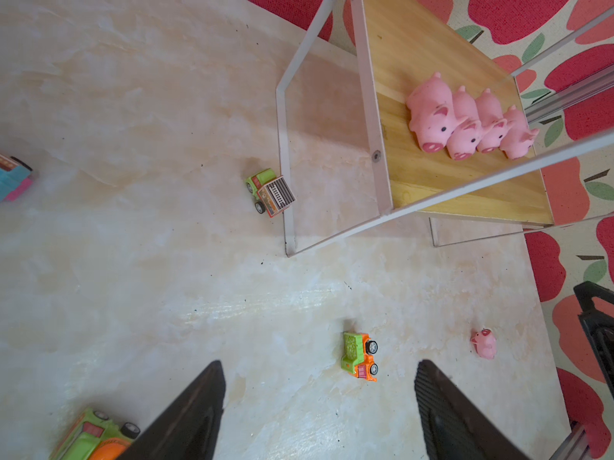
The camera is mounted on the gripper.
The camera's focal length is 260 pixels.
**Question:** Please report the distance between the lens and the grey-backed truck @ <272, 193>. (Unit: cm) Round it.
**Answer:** 26

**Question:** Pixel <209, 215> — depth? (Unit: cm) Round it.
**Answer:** 26

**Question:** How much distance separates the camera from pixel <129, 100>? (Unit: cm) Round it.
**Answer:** 25

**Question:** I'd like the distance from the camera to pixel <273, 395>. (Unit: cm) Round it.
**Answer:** 26

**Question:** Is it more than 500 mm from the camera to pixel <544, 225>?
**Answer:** No

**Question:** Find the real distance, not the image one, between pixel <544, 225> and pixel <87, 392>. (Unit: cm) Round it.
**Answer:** 48

